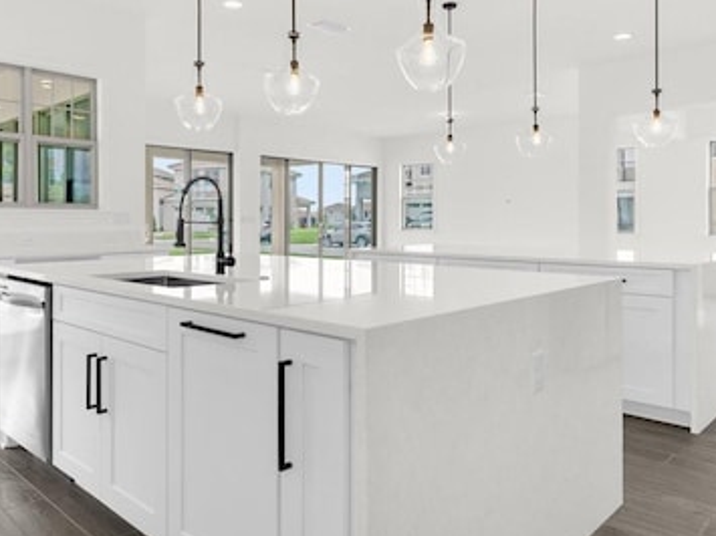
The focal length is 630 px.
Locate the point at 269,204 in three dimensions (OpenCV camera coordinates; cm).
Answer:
(-148, -105, 1021)

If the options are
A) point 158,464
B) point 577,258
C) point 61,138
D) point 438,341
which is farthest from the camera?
point 61,138

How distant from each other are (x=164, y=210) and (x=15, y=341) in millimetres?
6189

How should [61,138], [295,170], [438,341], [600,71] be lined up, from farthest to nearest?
[295,170], [600,71], [61,138], [438,341]

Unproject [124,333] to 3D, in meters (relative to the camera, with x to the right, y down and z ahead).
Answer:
(-0.76, 0.21, 2.01)

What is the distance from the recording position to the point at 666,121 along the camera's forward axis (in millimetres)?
4604

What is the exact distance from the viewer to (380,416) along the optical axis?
1.35 meters

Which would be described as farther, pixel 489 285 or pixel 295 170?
pixel 295 170

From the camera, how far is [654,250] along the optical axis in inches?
156

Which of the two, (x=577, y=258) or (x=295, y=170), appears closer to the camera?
(x=577, y=258)

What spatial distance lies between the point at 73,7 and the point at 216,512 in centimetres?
433

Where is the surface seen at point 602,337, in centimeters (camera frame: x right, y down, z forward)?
(82, 23, 219)

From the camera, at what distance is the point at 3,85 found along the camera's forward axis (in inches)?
172

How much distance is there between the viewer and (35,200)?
456cm

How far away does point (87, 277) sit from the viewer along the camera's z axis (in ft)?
7.29

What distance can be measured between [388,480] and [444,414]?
0.77 ft

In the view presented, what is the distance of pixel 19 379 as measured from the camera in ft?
8.66

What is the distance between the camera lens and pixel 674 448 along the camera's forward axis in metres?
3.10

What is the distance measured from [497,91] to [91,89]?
5135 mm

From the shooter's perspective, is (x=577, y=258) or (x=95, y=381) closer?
(x=95, y=381)

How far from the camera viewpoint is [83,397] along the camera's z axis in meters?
2.24

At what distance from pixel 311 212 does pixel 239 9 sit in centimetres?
641

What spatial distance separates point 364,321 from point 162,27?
487 centimetres
